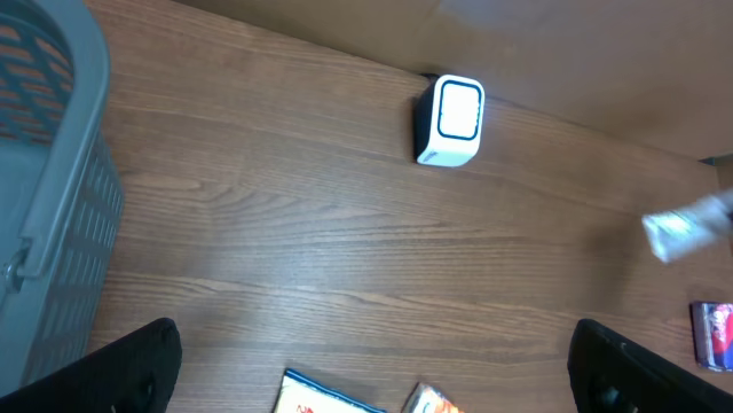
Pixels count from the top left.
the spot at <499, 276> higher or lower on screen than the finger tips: higher
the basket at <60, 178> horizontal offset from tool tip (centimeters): left 16.8
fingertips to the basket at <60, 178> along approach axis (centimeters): 11.6
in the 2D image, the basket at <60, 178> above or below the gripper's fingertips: above
